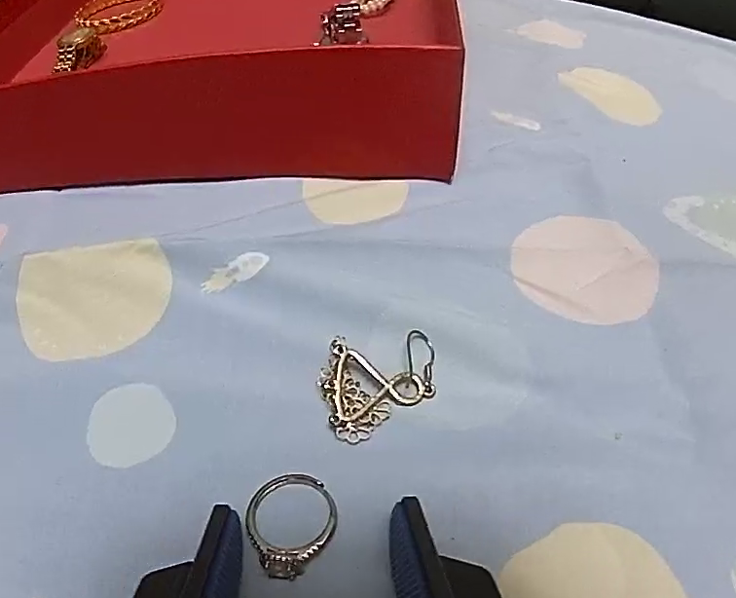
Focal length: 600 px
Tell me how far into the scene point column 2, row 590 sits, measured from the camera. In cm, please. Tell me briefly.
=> Around 11.1 cm.
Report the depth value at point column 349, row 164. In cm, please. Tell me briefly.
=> Depth: 19.9 cm.
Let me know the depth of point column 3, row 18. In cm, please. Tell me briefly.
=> Depth: 26.8 cm.
